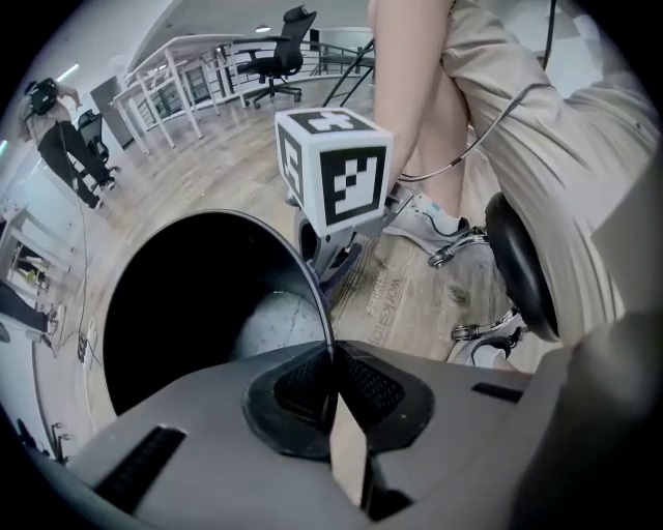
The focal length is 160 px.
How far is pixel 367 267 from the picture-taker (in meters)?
0.370

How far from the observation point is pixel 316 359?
3.19 inches

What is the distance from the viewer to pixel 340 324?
1.026 feet

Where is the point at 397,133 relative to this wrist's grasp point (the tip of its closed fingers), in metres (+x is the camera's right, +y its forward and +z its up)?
(0.056, 0.011, 0.184)

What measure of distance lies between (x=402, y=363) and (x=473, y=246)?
0.560 m

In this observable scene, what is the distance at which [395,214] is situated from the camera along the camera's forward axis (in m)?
0.195

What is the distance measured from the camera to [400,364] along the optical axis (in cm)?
6.6

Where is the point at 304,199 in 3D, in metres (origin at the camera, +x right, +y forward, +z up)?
(-0.021, 0.109, 0.048)

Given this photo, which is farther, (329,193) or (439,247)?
(439,247)

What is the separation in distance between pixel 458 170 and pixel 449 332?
36.0cm

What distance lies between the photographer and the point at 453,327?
0.307 metres

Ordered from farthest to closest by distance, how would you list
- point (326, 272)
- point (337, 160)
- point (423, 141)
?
point (423, 141)
point (326, 272)
point (337, 160)

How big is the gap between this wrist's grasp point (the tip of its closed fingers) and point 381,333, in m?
0.236

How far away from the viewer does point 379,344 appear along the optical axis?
0.971ft

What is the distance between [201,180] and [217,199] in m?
0.222

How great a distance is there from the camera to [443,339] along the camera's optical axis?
0.297 metres

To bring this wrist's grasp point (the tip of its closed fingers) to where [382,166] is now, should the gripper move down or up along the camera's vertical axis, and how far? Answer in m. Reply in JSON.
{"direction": "up", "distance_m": 0.124}

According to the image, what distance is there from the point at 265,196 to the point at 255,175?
151 mm

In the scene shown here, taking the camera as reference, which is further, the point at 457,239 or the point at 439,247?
the point at 439,247

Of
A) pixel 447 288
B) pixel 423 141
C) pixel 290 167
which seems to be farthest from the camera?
pixel 447 288

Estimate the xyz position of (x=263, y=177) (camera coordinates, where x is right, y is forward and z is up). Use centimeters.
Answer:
(-25.9, 51.3, 32.5)

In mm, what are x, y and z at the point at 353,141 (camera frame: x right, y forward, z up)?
(12, 78, 73)

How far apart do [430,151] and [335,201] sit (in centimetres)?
29.5

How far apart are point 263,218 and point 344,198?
0.395m

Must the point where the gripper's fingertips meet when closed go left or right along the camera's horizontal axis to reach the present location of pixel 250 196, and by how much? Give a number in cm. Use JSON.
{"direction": "left", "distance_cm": 28.7}

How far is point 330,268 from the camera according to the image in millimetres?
190

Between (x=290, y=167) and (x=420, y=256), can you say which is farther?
(x=420, y=256)
